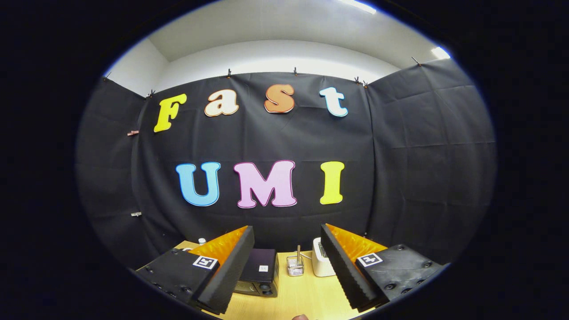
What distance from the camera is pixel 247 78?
0.798 metres

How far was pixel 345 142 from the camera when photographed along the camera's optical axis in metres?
0.852

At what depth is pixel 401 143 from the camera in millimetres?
680

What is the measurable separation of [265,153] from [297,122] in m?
0.285

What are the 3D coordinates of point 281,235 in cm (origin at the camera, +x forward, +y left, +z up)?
(76.0, 4.3, -50.9)

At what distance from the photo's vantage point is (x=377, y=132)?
859 millimetres

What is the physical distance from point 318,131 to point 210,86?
85.3cm

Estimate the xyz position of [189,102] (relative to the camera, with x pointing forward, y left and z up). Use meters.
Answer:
(0.746, 0.706, 0.488)

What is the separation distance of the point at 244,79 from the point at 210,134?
1.639ft

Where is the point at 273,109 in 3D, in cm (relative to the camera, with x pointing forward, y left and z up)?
(81.3, 9.4, 36.5)

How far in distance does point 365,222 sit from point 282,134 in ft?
2.944

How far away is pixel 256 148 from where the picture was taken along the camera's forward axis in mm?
783

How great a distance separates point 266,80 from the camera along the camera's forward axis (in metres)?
0.816

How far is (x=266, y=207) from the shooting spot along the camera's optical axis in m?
0.766

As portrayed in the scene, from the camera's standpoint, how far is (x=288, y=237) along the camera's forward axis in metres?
0.763

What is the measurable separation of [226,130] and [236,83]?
0.412 meters

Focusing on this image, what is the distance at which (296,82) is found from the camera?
0.846 m

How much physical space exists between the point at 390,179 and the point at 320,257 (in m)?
0.698
